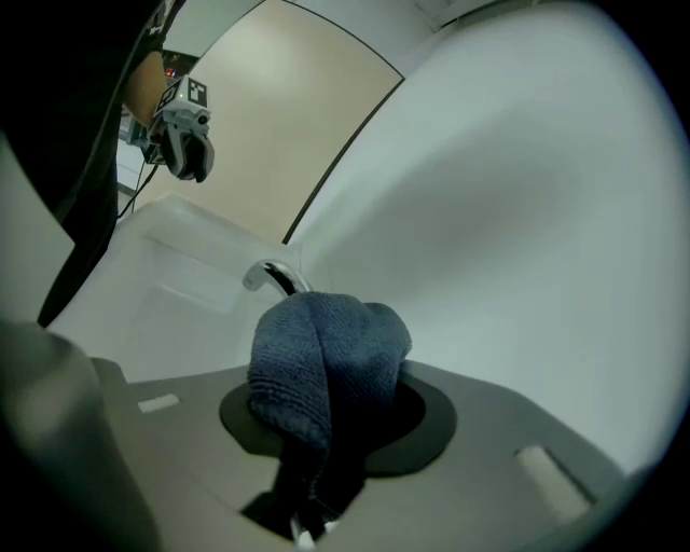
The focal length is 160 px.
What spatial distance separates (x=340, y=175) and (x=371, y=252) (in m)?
0.488

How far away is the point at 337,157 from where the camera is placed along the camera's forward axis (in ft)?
2.373

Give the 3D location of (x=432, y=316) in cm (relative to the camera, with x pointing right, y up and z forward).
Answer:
(9.3, -4.4, 15.4)

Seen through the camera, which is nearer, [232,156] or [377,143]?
[377,143]

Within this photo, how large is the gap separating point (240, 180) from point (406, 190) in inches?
31.73

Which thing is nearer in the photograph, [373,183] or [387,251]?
[387,251]

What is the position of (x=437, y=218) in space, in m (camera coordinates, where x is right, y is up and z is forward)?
(0.124, 0.074, 0.191)

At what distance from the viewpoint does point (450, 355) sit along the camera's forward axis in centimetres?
12.5

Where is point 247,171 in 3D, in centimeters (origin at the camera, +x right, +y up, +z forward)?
(-46.9, 50.3, 65.0)

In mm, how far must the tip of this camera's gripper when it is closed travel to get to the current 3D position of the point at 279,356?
55

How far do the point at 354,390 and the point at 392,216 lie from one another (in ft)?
0.859

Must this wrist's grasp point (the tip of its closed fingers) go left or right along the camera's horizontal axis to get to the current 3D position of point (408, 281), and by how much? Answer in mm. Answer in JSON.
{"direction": "right", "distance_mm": 88}

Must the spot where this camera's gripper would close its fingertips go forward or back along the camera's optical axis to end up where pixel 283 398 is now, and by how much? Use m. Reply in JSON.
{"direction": "back", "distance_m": 0.055}

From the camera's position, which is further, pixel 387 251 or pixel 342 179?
pixel 342 179

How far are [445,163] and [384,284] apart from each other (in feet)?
0.724

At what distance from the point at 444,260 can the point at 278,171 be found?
839 millimetres

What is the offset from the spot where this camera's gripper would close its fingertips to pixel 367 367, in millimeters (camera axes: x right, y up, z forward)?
(18, 10, -37)

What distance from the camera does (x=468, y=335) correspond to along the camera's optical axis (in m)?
0.119

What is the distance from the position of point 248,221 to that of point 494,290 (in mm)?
968

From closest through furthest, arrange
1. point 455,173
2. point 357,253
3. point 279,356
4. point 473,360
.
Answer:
1. point 279,356
2. point 473,360
3. point 455,173
4. point 357,253

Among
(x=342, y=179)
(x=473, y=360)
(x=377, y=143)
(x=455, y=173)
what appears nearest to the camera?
(x=473, y=360)

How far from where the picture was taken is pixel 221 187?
0.649m

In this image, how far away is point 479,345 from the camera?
4.28 inches

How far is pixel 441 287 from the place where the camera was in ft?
0.517

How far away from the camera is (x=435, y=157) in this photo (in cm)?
22.7

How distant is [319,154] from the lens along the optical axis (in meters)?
0.696

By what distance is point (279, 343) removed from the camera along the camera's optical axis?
0.062 metres
